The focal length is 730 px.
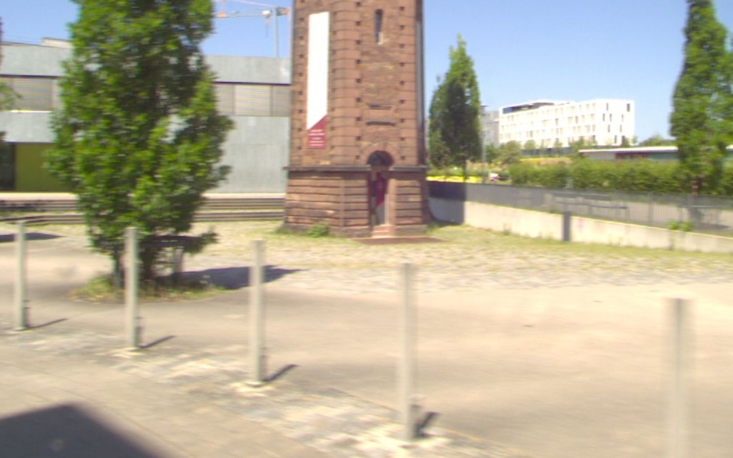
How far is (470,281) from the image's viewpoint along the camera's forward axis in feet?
33.4

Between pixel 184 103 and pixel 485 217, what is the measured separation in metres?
24.1

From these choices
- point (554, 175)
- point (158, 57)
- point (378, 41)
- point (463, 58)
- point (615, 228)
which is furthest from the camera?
point (554, 175)

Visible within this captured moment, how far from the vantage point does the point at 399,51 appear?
2803 cm

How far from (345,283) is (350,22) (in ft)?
62.5

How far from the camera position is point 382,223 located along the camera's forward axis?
29.0m

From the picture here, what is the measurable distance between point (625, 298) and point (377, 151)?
19.7 m

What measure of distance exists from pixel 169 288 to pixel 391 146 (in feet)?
65.5

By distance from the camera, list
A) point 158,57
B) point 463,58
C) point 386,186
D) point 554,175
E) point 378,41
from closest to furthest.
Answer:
point 158,57, point 386,186, point 378,41, point 463,58, point 554,175

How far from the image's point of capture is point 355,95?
2750 centimetres

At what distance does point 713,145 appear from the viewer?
18008mm

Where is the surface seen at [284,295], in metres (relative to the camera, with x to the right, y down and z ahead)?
(-0.96, 0.76, 8.92)

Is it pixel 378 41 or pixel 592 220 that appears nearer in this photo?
pixel 592 220

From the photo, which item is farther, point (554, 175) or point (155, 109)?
point (554, 175)

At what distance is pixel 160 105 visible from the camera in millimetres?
8919

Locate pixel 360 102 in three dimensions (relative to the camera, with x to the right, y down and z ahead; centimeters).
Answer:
(-21, -468, 2767)

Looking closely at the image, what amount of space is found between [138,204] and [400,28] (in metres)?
21.2

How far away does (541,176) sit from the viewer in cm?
6283

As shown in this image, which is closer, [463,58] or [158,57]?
[158,57]

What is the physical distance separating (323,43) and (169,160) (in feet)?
67.5

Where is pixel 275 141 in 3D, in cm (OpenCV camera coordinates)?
(-569, -540, 4661)

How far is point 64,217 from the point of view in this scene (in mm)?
35718

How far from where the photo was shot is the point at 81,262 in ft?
39.6
